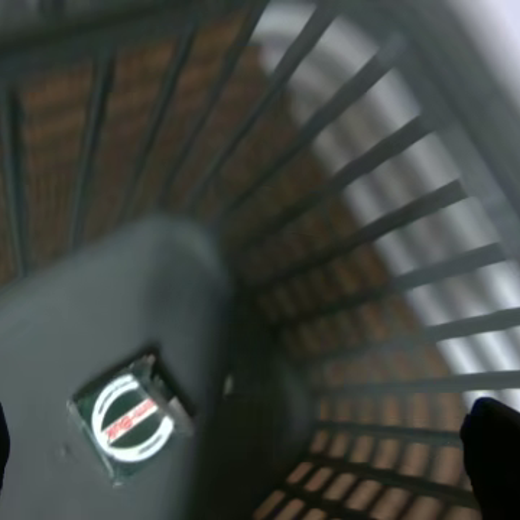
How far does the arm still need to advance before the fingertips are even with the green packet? About 18.5 centimetres.
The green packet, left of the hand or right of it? Left.
